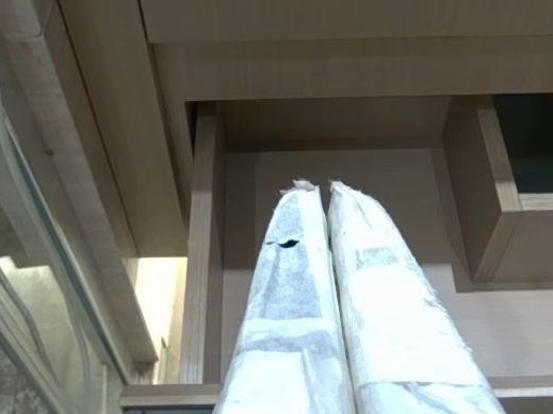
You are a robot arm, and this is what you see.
**Farther one, the spot at pixel (98, 257) or the spot at pixel (255, 150)?**
the spot at pixel (255, 150)

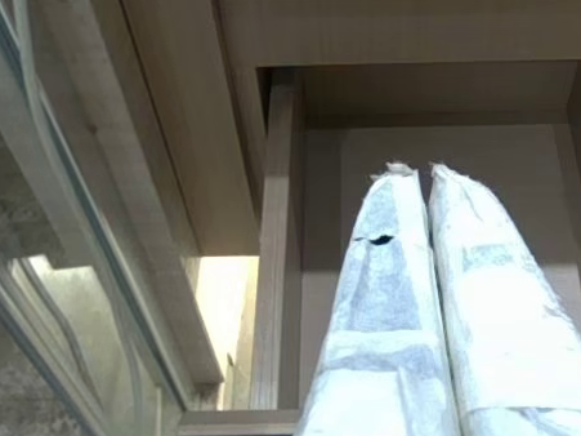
**Farther one, the spot at pixel (309, 240) or the spot at pixel (173, 17)?**
the spot at pixel (309, 240)

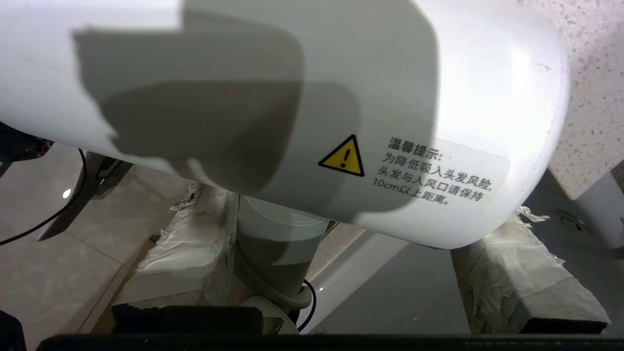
**Farther one, the spot at pixel (68, 238) or the spot at pixel (591, 137)?**
the spot at pixel (68, 238)

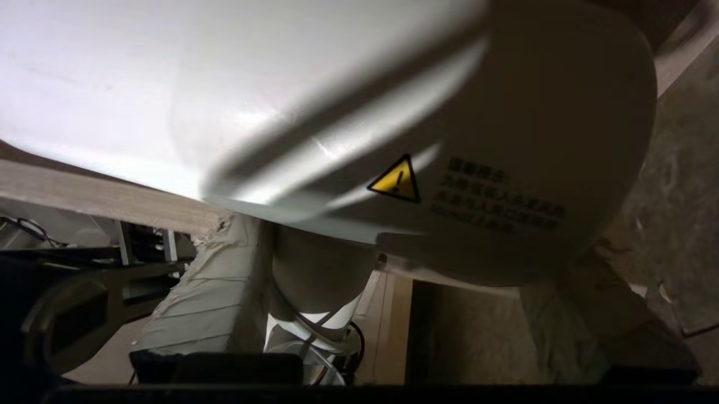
**Farther one, the spot at pixel (500, 346) or the spot at pixel (683, 311)?**
the spot at pixel (500, 346)

